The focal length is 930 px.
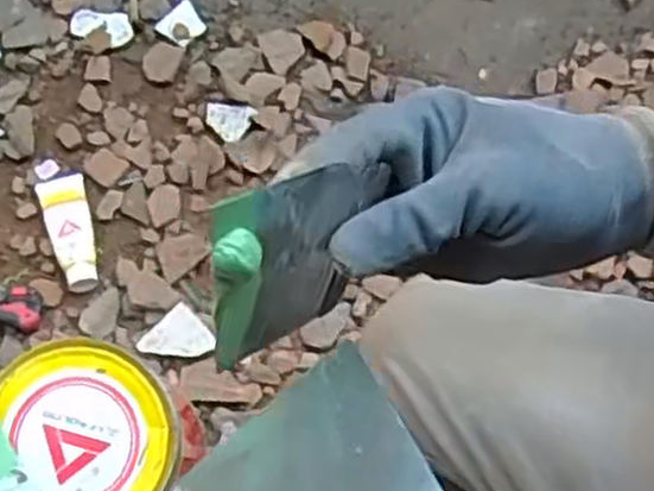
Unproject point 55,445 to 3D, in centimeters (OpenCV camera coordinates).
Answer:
(-19.5, 14.3, 64.9)

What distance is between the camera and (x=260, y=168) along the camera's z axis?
0.874 metres

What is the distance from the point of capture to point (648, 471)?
542 mm

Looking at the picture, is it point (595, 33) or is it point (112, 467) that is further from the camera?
point (595, 33)

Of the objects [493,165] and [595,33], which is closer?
[493,165]

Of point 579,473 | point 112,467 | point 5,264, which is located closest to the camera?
point 579,473

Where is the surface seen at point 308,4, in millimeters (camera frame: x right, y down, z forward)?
(-19, -239, 933)

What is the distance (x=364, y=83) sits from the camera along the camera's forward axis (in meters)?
0.912

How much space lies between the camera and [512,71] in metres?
0.912

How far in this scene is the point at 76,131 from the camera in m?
0.894

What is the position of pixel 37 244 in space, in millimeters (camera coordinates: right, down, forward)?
(-272, -1, 859)

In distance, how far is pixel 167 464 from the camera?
652 mm

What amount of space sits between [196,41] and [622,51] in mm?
412

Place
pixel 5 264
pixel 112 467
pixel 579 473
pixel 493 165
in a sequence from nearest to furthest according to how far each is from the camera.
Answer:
1. pixel 493 165
2. pixel 579 473
3. pixel 112 467
4. pixel 5 264

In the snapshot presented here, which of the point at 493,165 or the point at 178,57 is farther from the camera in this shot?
the point at 178,57

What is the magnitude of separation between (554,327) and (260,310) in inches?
12.56

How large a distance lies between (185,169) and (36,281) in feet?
0.571

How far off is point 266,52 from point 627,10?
351 millimetres

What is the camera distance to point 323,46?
0.919m

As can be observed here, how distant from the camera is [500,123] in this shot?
377 millimetres

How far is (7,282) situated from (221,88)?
0.897 feet

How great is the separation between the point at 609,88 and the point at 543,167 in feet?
1.899

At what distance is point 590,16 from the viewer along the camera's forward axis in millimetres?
924
